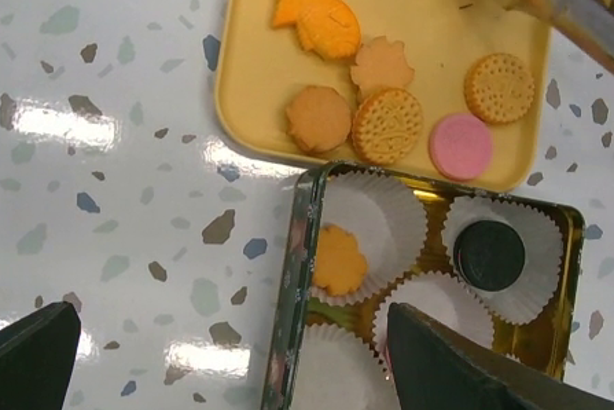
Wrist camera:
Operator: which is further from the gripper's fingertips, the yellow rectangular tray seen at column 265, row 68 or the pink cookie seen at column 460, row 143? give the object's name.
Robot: pink cookie
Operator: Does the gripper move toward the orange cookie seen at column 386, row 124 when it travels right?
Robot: Yes
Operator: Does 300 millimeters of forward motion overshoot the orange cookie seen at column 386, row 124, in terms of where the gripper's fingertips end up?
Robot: Yes
